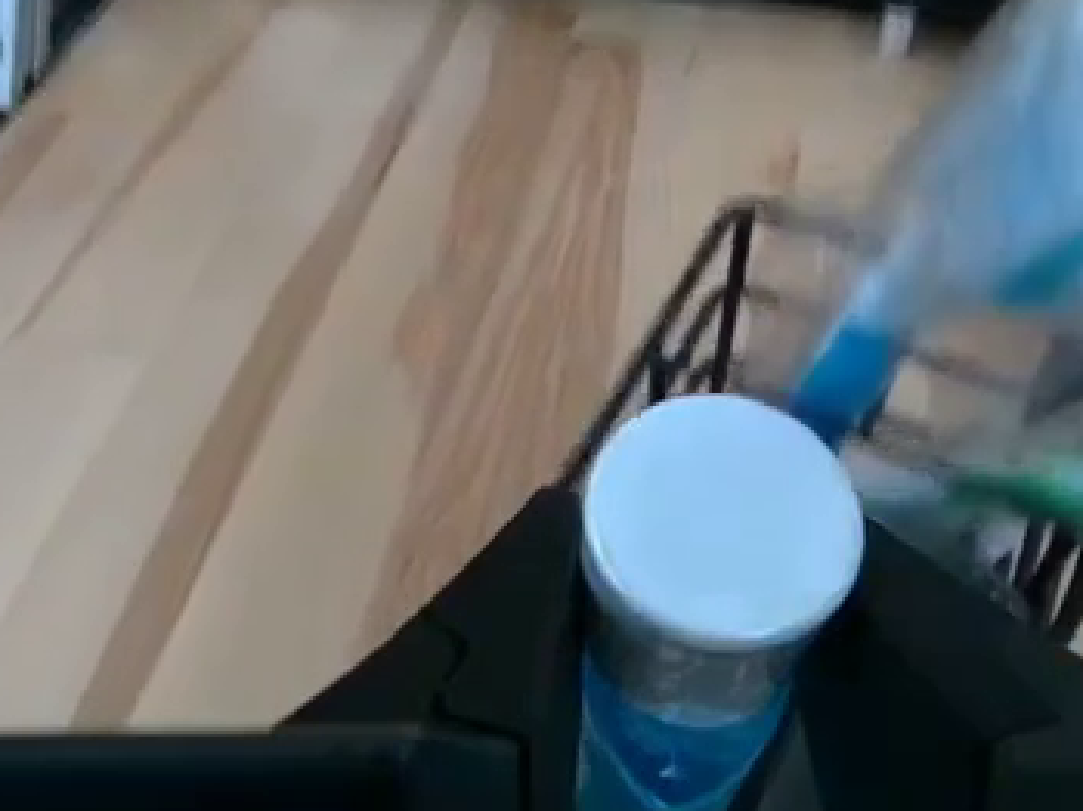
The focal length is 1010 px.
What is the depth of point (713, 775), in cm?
9.8
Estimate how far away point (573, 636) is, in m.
0.078
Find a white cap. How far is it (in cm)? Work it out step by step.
Location: (725, 524)
Edges: (586, 523), (861, 523)
Apparent size = 861 - 586 = 275 px
Real size ≈ 2.2 cm
Distance = focal length · real size / apparent size = 1010 · 2.2 / 275 = 8.1 cm
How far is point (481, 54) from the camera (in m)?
0.374
